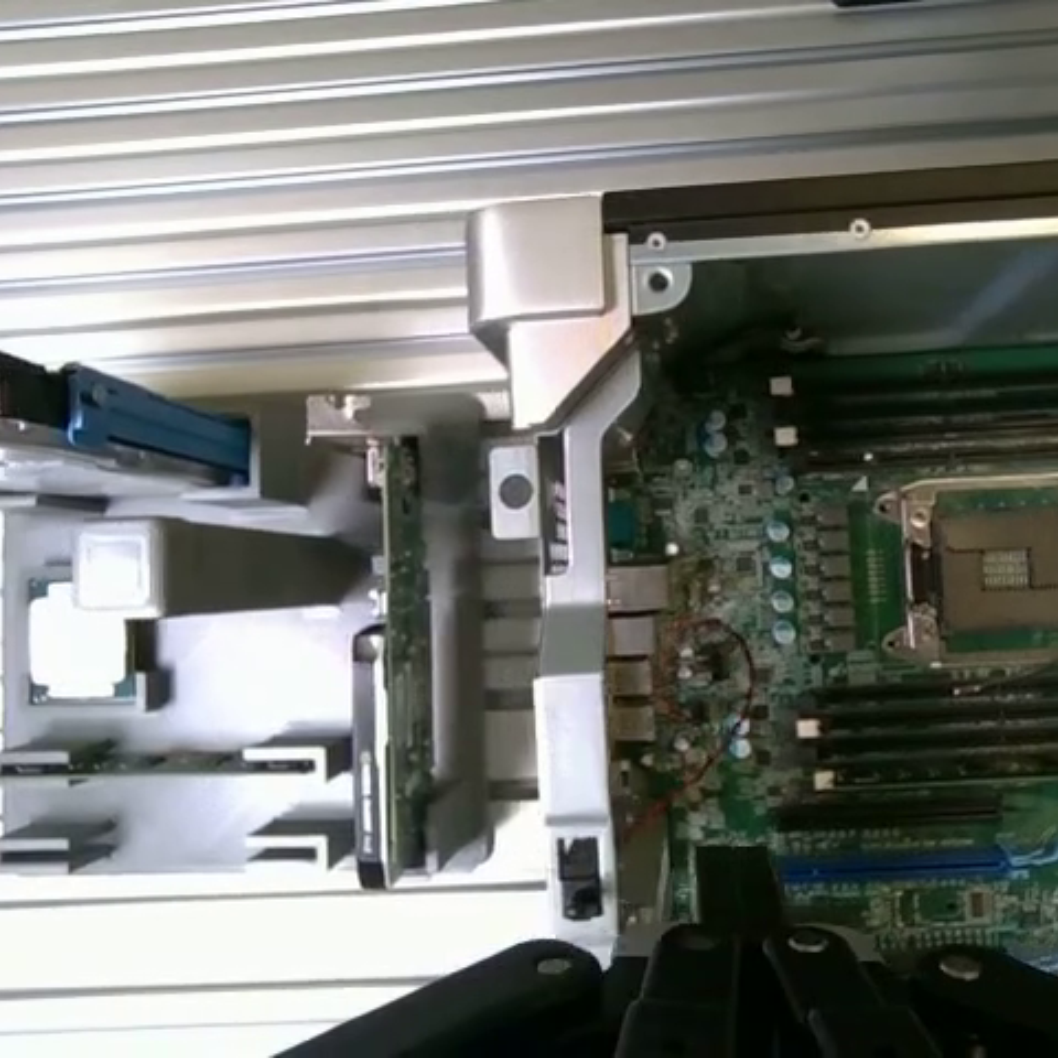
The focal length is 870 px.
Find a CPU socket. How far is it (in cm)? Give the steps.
Position in the image: (1006, 563)
Endpoints: (994, 476), (1002, 661)
Size in pixels = sqrt((1002 - 994)**2 + (661 - 476)**2) = 185 px
Real size ~ 7.5 cm
Distance = focal length * real size / size in pixels = 870 * 7.5 / 185 = 35.3 cm
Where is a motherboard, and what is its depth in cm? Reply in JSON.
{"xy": [981, 629], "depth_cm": 35.1}
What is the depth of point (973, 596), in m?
0.35
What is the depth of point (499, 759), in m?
0.38
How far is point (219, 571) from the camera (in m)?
0.27
